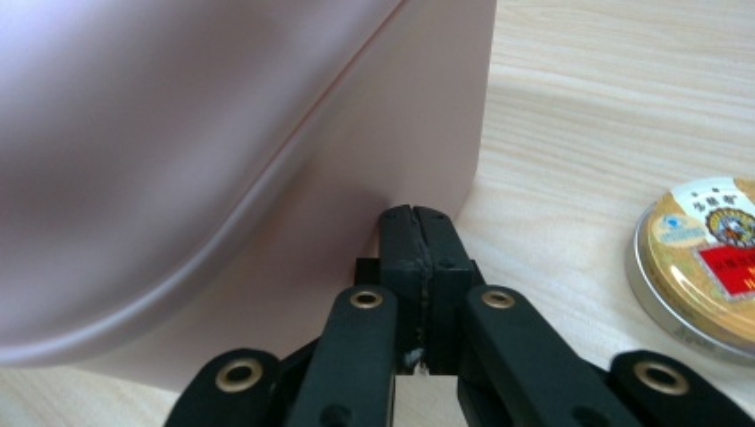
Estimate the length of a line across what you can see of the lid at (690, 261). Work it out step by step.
True size ≈ 6.3 cm
Opposite edges: (690, 182), (690, 344)
Size in the image = 344 - 182 = 162 px
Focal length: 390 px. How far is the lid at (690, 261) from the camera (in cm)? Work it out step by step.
Depth = focal length · true size / size in the image = 390 · 6.3 / 162 = 15.2 cm
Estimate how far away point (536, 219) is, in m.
0.184
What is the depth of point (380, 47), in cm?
6.9
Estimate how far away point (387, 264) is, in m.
0.079
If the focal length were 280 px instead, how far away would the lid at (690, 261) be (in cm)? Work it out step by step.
Depth = focal length · true size / size in the image = 280 · 6.3 / 162 = 10.9 cm
